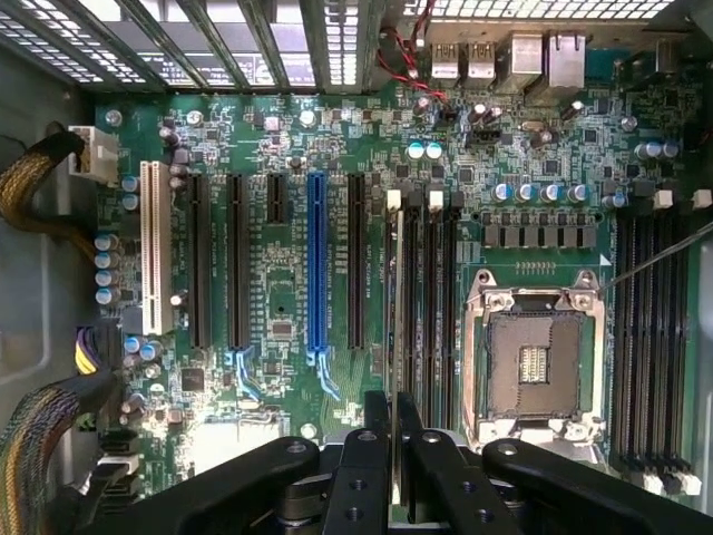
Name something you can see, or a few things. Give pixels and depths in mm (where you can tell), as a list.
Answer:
- CPU socket (534, 363): 235 mm
- ram (399, 334)

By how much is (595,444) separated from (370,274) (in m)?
0.151

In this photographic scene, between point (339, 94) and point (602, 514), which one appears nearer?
point (602, 514)

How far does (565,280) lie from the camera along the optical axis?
234 mm

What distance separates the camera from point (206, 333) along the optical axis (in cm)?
22.6

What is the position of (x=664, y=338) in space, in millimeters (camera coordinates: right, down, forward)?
(167, 36, 234)

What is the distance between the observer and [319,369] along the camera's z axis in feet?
0.769

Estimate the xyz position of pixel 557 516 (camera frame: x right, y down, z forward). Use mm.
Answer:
(42, 51, 90)

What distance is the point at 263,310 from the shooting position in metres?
0.233

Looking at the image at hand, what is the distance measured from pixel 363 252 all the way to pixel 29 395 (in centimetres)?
15.2

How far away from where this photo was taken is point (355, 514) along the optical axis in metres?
0.076

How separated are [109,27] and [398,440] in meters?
0.177

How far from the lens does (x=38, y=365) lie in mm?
197

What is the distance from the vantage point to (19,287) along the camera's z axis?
0.608 ft

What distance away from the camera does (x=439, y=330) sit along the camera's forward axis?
0.764 ft

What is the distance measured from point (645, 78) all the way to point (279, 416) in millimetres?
255
